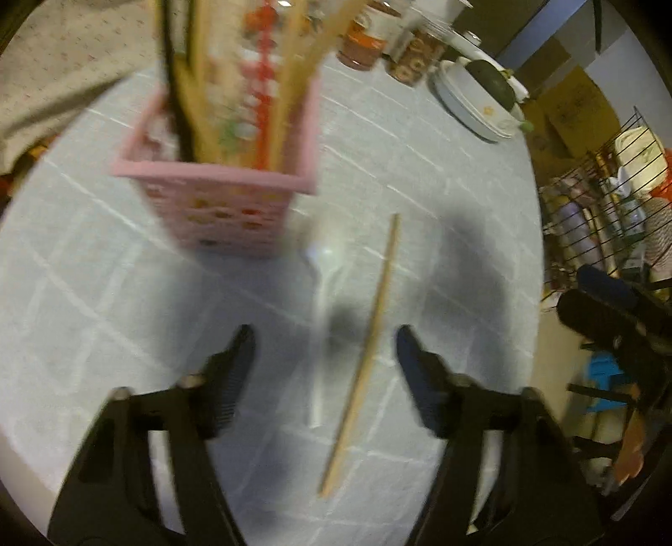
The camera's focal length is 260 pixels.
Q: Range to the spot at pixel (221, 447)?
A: 127 mm
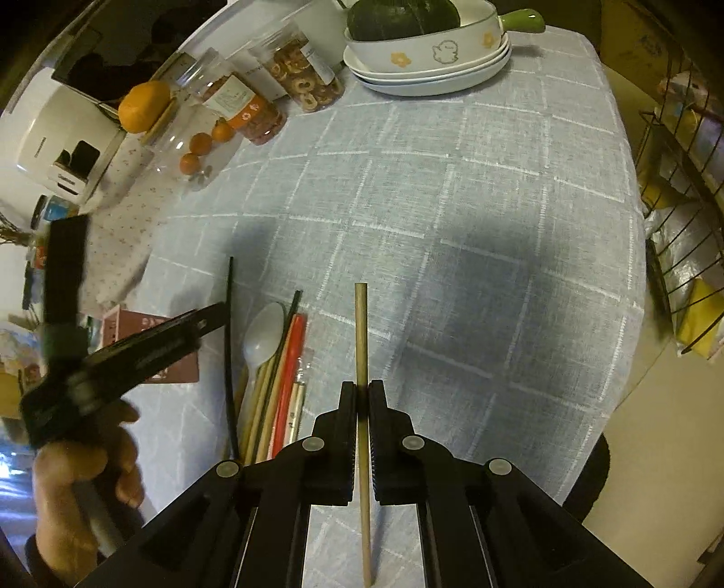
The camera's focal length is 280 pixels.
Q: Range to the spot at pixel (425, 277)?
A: 177 mm
